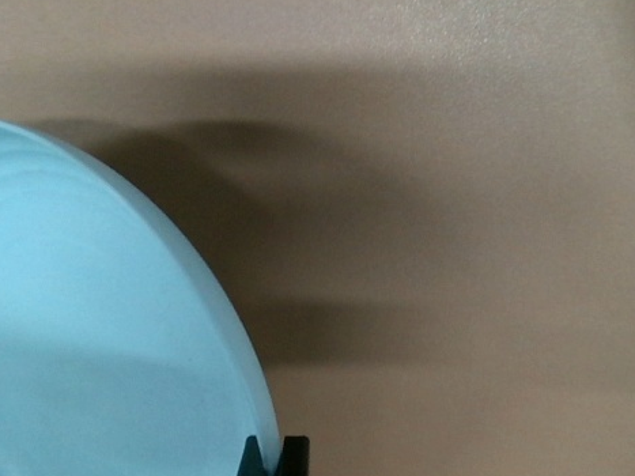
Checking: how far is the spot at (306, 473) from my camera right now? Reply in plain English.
Estimated at 5.3 inches.
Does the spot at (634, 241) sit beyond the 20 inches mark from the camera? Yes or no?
No.
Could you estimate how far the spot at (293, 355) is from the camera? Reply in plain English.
It's about 9.5 inches away.
